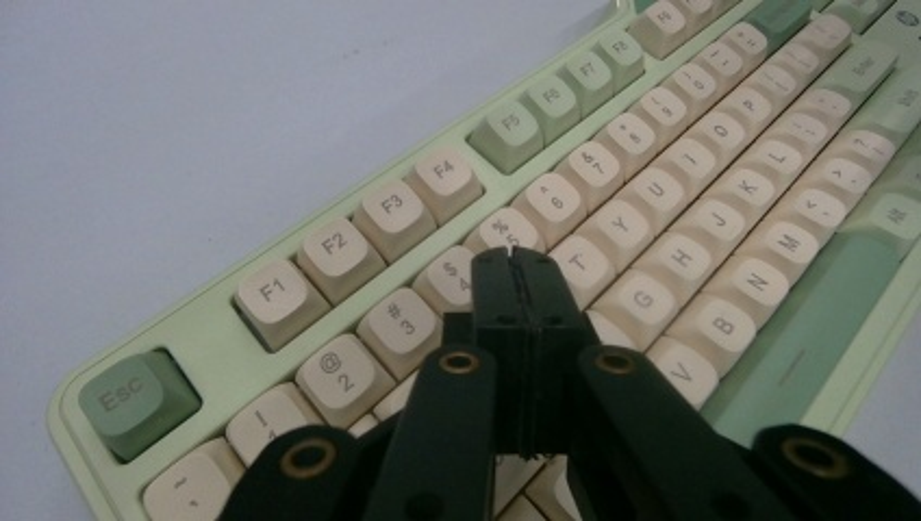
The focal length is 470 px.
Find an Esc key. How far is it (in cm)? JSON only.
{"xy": [135, 398], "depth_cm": 10.3}
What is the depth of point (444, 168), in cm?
13.8
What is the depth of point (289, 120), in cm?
19.9
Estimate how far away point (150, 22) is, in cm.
22.7
